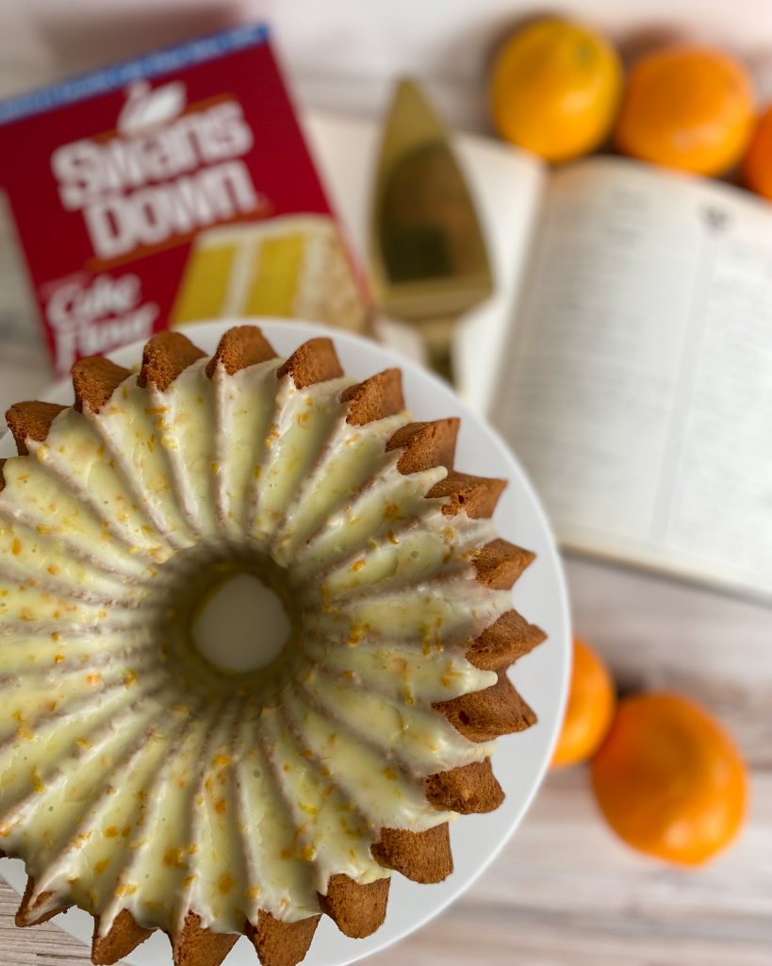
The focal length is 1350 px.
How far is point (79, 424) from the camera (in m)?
0.449
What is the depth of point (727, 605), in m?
0.657
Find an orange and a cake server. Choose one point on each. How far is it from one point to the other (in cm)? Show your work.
Orange: pixel (669, 779), depth ≈ 59.9 cm
Cake server: pixel (423, 227), depth ≈ 62.7 cm
Gap across the image ≈ 27.4 cm
Depth gap = 62.7 - 59.9 = 2.8 cm
Straight-line distance = √(gap across the image² + depth gap²) = √(27.4² + 2.8²) = 27.5 cm
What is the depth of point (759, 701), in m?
0.659
